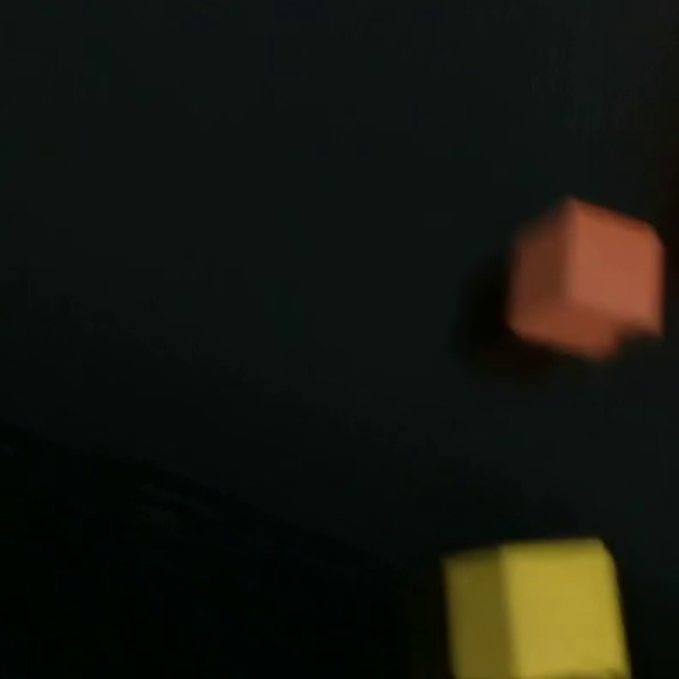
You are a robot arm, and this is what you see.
The orange cube @ x=588, y=263 narrower than 11 centimetres?
A: No
B: Yes
Answer: B
To get to the orange cube @ x=588, y=263, what vertical direction in the photo does the yellow foam cube @ x=535, y=606 need to move in?
A: up
B: down
Answer: A
